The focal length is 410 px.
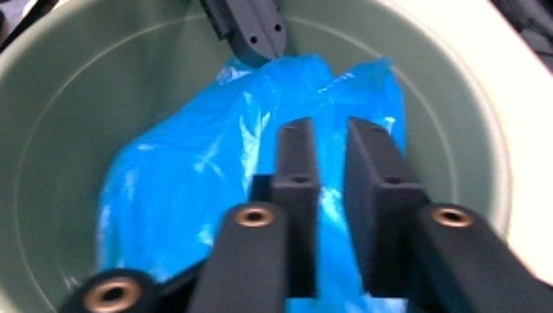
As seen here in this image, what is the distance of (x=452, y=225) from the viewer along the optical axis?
2.61 inches

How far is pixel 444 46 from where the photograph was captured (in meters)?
0.197

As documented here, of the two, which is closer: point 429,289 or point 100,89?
point 429,289

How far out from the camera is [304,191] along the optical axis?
0.243ft

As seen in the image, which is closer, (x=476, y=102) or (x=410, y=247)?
(x=410, y=247)

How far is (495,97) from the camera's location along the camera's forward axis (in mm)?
454

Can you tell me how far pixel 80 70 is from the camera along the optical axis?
209mm

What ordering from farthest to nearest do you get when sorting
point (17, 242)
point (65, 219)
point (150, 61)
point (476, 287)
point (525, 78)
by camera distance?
point (525, 78) > point (150, 61) > point (65, 219) > point (17, 242) > point (476, 287)

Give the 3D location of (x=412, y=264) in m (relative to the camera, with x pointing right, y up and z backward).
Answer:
(0.024, -0.019, -0.072)

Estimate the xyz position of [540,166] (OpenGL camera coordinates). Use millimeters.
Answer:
(266, -10, -405)

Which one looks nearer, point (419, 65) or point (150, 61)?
point (419, 65)

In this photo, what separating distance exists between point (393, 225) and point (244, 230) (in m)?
0.028

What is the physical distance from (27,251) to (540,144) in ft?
1.499

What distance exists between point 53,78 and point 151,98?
6.7 cm

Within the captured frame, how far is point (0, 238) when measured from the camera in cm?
14.9

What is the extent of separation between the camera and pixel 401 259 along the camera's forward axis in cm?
7.6

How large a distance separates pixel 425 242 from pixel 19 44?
186 mm

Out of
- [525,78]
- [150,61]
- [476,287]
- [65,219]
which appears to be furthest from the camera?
[525,78]

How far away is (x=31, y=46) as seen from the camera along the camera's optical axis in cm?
18.0

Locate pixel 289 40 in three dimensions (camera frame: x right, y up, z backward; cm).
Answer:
(0.8, 7.2, -25.2)

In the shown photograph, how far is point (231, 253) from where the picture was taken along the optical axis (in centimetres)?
6.1

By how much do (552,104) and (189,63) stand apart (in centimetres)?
41.8

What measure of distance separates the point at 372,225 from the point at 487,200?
0.332 feet
